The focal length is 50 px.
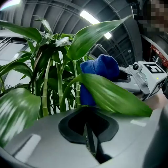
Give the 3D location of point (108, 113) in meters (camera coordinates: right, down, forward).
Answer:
(0.040, 0.049, 0.070)

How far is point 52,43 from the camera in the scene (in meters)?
0.100

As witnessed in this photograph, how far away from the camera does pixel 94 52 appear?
1962 mm

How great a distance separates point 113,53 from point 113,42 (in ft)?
1.973

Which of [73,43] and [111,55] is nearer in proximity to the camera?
[73,43]

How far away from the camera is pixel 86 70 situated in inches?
3.97

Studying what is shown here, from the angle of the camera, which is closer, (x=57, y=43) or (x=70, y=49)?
(x=57, y=43)

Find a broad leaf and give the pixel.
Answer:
(112, 95)

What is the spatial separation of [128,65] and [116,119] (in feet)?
13.884

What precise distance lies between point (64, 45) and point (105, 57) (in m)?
0.178

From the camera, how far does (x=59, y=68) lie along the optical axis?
17.5 centimetres

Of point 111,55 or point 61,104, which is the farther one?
point 111,55

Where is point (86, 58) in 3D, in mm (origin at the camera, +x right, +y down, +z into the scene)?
(15, -168, 299)

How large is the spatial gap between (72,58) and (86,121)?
0.205 metres

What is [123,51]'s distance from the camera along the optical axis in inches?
69.10

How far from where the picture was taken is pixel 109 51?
1.888 metres

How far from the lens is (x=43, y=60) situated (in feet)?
0.331

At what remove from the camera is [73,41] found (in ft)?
0.337
